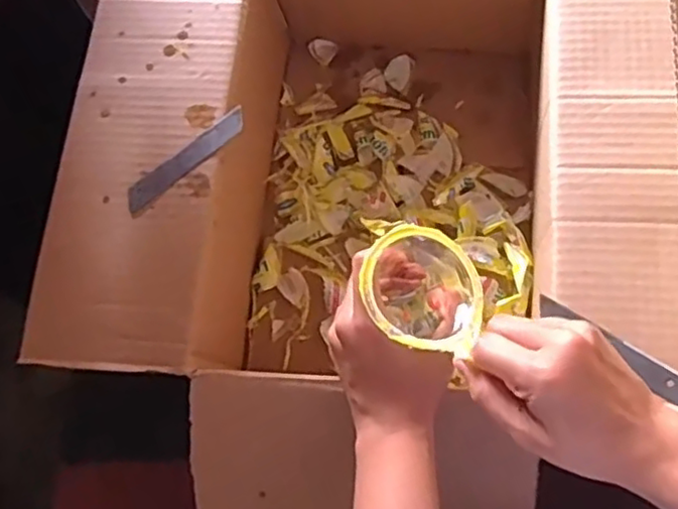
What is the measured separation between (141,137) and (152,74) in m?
0.05

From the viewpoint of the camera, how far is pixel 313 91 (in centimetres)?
62.2

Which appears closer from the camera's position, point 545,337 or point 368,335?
point 545,337

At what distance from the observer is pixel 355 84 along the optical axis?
2.033 feet

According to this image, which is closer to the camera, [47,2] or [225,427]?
[225,427]

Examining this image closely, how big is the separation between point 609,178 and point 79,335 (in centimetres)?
37.2

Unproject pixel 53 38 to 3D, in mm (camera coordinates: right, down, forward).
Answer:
(-321, -246, 768)

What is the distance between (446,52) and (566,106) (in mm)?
181

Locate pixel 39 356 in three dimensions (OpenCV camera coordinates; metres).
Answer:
(-0.195, 0.065, 0.465)

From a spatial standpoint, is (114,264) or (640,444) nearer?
(640,444)

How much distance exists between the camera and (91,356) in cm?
46.2

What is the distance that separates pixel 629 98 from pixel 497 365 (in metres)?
0.23

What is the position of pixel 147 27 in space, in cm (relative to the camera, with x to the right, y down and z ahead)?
(-14.9, -17.8, 52.3)

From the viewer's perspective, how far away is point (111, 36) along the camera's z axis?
525mm

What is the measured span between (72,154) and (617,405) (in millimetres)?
403

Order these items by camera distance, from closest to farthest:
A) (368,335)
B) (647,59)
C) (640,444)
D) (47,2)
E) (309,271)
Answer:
(640,444), (368,335), (647,59), (309,271), (47,2)

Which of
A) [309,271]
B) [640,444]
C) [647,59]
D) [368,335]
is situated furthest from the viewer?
[309,271]

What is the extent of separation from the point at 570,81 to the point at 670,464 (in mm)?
268

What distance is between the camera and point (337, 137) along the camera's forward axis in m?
0.60

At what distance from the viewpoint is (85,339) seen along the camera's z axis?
464 millimetres

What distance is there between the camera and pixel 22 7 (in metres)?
0.73

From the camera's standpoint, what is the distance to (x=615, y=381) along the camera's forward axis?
1.071 feet

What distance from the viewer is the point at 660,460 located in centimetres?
31.9
